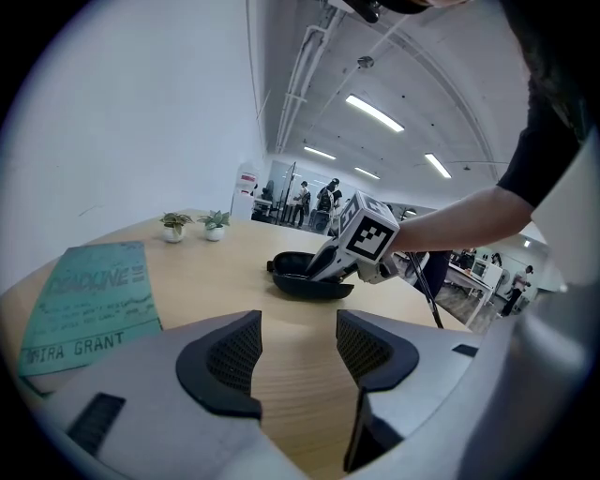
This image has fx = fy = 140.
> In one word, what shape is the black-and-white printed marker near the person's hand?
Square
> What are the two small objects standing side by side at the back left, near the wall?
They are small green plants in white pots.
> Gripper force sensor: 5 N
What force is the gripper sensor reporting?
The gripper force sensor reports 5 N.
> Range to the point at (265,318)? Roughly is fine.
19 cm.
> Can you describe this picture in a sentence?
A person reaches over a wooden table with a marker-covered device at a black pan, with a teal book and two potted plants nearby and other people in the background.
